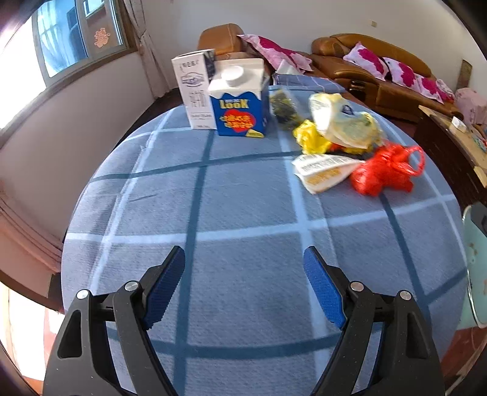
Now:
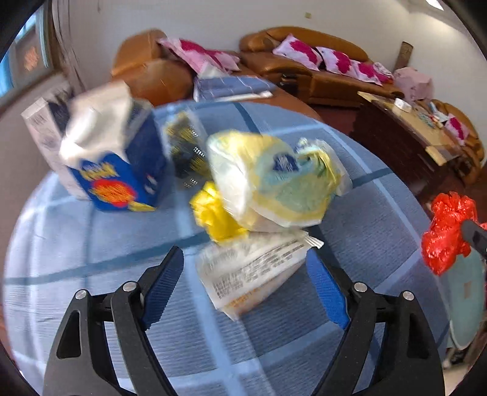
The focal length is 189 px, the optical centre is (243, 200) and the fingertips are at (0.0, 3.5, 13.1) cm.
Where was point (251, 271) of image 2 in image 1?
[324, 163]
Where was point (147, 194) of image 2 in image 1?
[262, 126]
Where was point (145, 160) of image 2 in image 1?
[265, 105]
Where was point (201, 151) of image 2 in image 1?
[296, 110]
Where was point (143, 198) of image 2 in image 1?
[259, 128]
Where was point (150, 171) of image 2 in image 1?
[265, 114]
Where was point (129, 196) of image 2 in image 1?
[250, 124]
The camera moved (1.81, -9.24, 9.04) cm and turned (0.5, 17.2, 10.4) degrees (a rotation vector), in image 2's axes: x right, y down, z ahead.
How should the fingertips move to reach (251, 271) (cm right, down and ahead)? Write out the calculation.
In image 1: (324, 163)
Lens distortion: too large to triangulate
Depth ≈ 11.1 cm
Right of the camera ≈ 0.5 cm
Down from the camera ≈ 4.4 cm
Offset = (right, down, depth) - fingertips = (0.5, 4.4, 11.1) - (0.0, 3.5, 13.1) = (0.5, 0.9, -2.0) cm
Would closing now pinch that exact spot? yes
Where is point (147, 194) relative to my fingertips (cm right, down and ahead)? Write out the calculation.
In image 1: (262, 126)
Lens distortion: too large to triangulate
Depth ≈ 14.9 cm
Right of the camera ≈ -8.4 cm
Down from the camera ≈ -0.6 cm
Offset = (right, down, depth) - fingertips = (-8.4, -0.6, 14.9) - (0.0, 3.5, 13.1) = (-8.4, -4.1, 1.8) cm
Would closing now pinch that exact spot? no
